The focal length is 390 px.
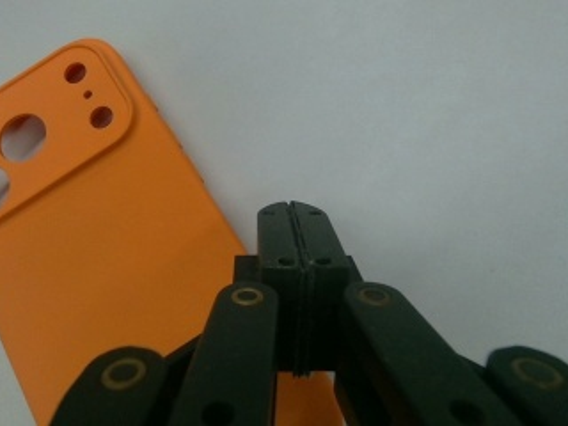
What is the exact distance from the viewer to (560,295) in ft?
0.38

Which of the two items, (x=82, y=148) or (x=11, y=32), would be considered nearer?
(x=82, y=148)

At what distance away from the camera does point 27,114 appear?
123mm

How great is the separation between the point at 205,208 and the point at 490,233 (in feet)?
0.28

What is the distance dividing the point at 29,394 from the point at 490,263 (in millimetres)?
141

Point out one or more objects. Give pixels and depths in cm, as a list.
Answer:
- orange phone case (75, 240): 11.4 cm

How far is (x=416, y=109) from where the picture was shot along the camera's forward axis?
0.13m

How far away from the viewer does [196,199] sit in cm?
11.6

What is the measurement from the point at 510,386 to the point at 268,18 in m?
0.13

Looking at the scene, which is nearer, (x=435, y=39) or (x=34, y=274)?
(x=34, y=274)

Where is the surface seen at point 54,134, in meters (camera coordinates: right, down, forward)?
(-0.075, -0.026, 0.120)

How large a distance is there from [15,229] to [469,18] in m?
0.17

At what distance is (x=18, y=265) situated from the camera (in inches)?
4.45

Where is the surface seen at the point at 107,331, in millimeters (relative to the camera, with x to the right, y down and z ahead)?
(-52, 35, 109)

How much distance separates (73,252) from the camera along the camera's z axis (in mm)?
113

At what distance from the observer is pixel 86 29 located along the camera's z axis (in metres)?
0.14

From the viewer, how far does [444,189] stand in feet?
0.40
